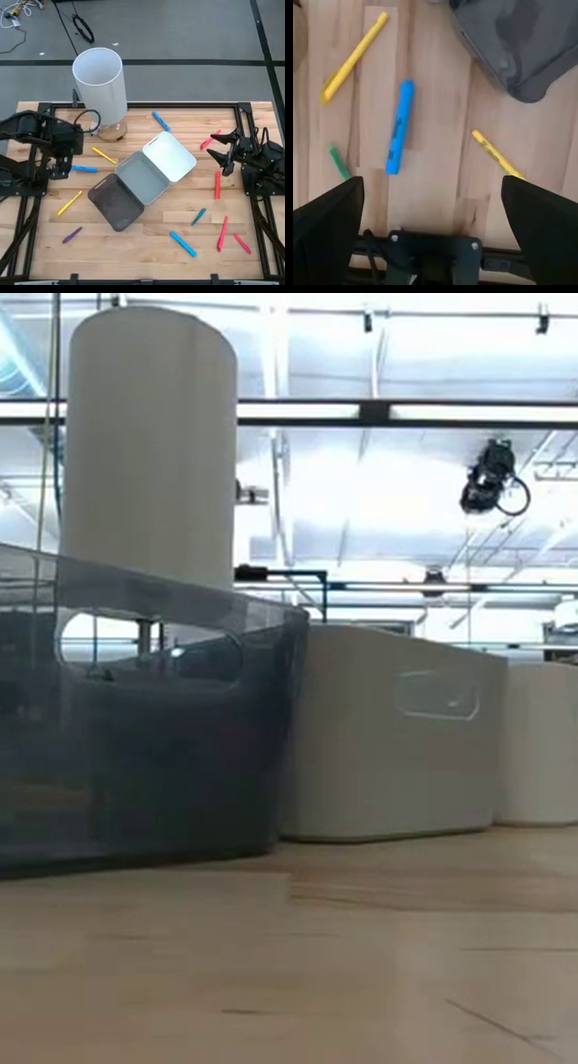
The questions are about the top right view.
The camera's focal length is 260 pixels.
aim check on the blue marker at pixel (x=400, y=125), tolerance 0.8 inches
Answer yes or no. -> no
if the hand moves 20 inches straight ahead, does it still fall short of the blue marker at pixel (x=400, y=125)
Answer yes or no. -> no
